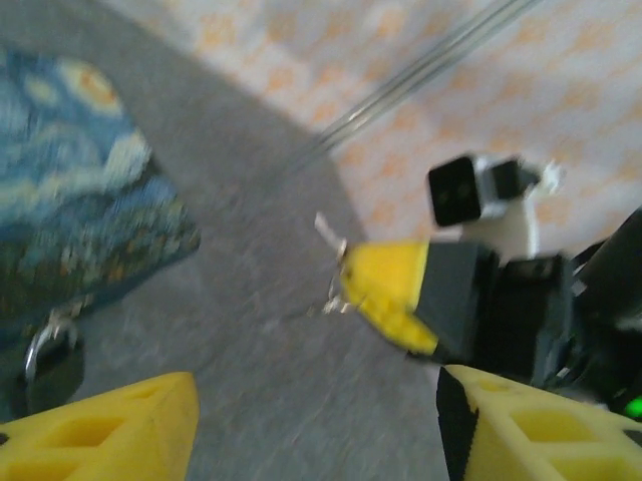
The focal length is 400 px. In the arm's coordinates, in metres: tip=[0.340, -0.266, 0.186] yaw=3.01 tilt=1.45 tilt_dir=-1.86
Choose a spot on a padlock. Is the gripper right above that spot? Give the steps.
Padlock: at (52, 376)
Going straight down, the gripper lands: below the picture
Error right in the picture ~ -0.017 m
Error up in the picture ~ 0.054 m
Picture right, in the arm's axes = (cos(yaw), sin(yaw)) = (cos(3.01), sin(3.01)) = (-0.991, 0.131)
Picture up, in the arm's axes = (-sin(yaw), cos(yaw)) = (-0.131, -0.991)
Move = error right * picture right + error up * picture up = -0.017 * (-0.991, 0.131) + 0.054 * (-0.131, -0.991) = (0.010, -0.056) m
New position = tip + move = (0.340, -0.266) + (0.010, -0.056) = (0.350, -0.322) m
Distance to move = sqrt(0.010**2 + (-0.056)**2) = 0.057 m
Lined up (within 0.02 m)? 0.057 >= 0.02, so no
